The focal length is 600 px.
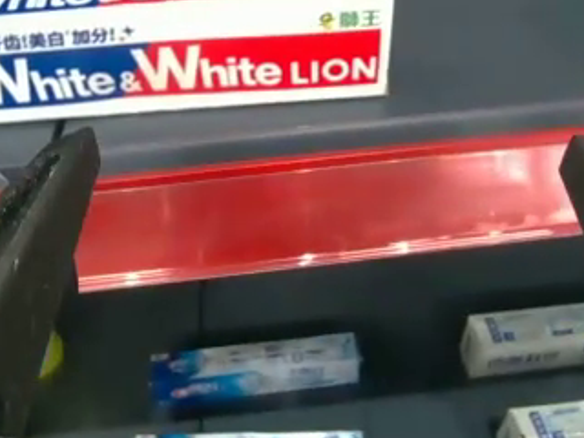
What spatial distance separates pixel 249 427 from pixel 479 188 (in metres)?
0.427

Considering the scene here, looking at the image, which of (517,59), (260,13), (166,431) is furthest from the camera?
(166,431)

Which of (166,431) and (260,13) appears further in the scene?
(166,431)

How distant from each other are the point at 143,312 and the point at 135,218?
0.471 metres

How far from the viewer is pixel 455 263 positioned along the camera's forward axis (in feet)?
2.272

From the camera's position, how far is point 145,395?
0.597m

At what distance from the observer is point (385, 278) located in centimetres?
68.3

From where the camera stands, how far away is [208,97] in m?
0.219

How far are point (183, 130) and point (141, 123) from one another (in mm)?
17

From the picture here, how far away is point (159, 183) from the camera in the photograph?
203mm

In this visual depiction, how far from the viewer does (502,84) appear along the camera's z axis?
22.9 centimetres

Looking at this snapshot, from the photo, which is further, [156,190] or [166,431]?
[166,431]

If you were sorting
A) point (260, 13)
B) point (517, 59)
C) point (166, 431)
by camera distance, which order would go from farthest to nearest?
1. point (166, 431)
2. point (517, 59)
3. point (260, 13)

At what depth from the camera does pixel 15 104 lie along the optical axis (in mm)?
214

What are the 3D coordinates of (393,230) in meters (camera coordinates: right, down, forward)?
(0.037, 0.004, 0.219)

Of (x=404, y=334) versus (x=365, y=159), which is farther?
(x=404, y=334)

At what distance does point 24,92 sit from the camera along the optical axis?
8.32 inches

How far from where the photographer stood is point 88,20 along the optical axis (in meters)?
0.193

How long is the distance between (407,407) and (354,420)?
54 millimetres

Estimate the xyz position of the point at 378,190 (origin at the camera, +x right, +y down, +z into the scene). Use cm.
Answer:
(3.1, -1.0, 21.4)

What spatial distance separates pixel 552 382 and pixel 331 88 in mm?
504

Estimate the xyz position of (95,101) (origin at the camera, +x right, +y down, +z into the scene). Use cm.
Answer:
(-7.2, -4.3, 21.6)

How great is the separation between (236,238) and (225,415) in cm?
41.5
